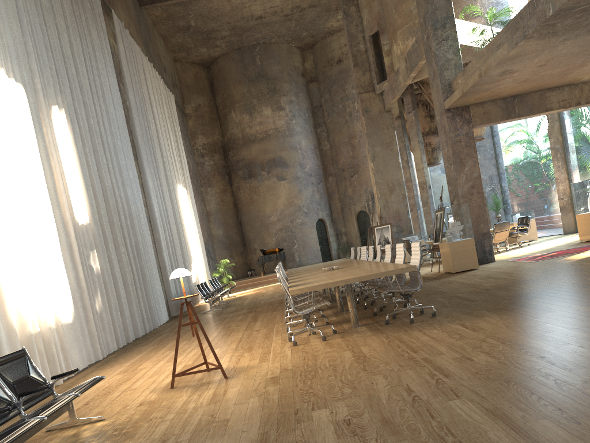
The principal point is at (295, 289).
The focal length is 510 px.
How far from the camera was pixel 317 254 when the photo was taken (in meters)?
26.1

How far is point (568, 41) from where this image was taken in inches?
345

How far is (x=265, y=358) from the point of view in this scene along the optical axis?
20.5ft

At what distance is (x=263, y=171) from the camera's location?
2552 cm

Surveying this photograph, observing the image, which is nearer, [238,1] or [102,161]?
[102,161]

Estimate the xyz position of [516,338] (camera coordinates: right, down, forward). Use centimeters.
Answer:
(211, 46, 481)

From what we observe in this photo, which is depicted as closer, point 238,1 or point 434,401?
point 434,401

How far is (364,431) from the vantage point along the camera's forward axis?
3272 mm

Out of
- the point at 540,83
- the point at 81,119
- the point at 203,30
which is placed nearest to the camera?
the point at 81,119

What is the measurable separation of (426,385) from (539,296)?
3.62m

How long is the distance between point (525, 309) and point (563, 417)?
3.46 m

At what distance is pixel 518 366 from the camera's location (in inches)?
156

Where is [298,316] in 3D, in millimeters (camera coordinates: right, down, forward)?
(53, 443, 8519)

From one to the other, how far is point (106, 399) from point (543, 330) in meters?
4.68

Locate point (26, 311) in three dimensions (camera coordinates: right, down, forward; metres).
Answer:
(-3.35, 0.27, 6.33)

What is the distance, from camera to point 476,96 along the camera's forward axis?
37.7 ft

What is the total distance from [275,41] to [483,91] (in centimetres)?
1690

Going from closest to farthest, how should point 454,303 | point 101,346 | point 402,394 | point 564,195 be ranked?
point 402,394 < point 454,303 < point 101,346 < point 564,195

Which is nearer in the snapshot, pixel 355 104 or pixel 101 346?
pixel 101 346

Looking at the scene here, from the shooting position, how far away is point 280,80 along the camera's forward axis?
25.3 m

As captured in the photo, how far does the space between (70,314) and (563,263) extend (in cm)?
874

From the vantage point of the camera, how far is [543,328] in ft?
16.4

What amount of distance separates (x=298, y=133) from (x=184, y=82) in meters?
6.26
